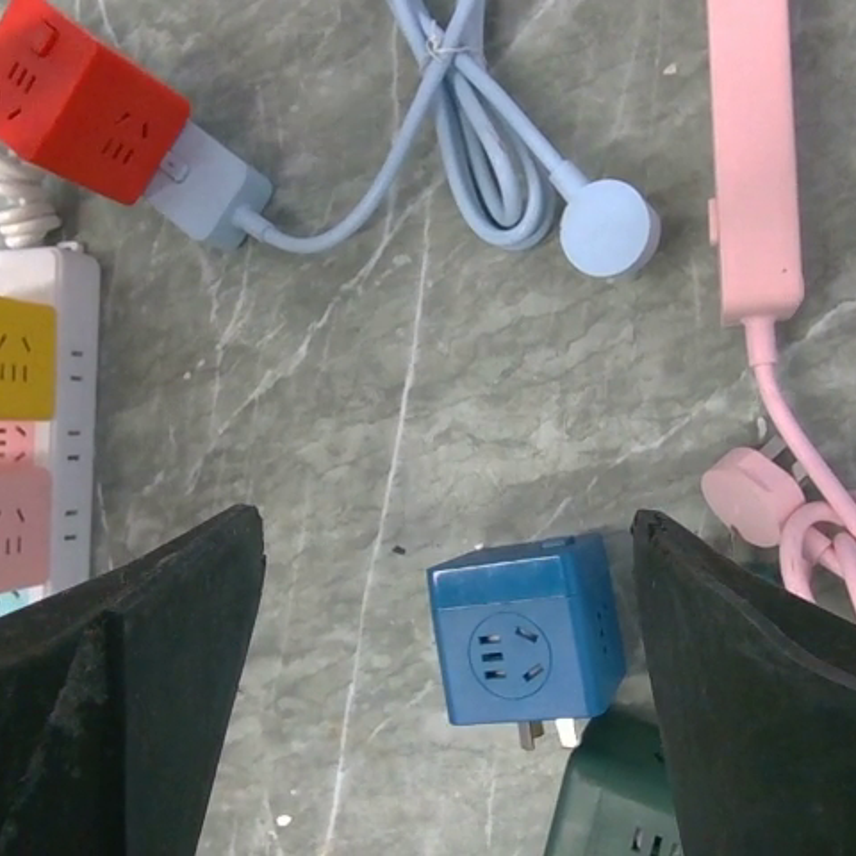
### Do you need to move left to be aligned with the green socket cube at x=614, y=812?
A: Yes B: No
B

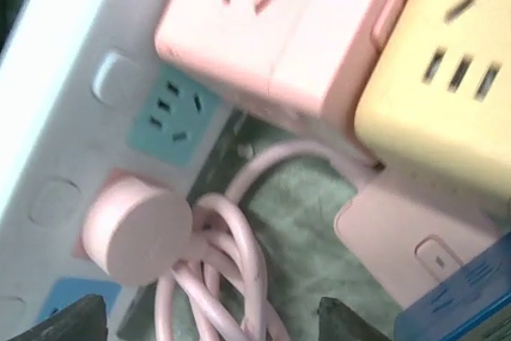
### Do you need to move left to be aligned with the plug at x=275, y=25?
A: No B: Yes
A

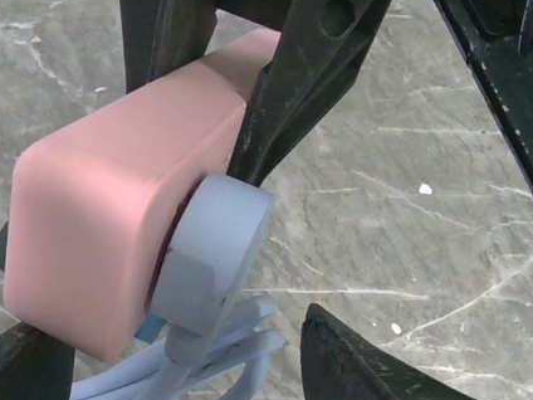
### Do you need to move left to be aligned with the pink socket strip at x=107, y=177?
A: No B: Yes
B

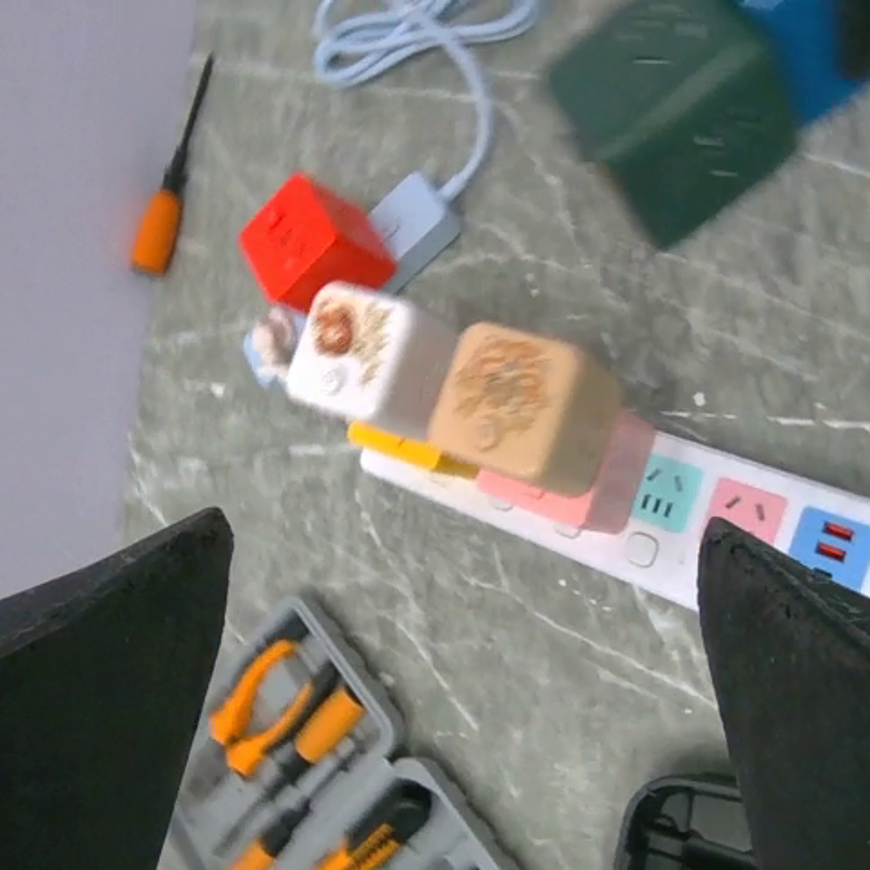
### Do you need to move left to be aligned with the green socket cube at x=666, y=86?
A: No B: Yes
A

